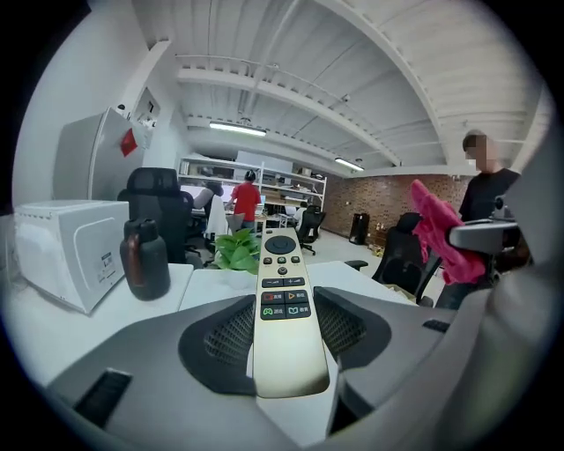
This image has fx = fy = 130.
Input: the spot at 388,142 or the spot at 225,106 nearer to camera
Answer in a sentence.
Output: Comparing how far the spot at 388,142 and the spot at 225,106 are from the camera, the nearer is the spot at 225,106.
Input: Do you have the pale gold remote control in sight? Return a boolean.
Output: True
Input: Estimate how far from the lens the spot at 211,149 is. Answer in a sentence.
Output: Measured from the camera, the spot at 211,149 is 351cm away.
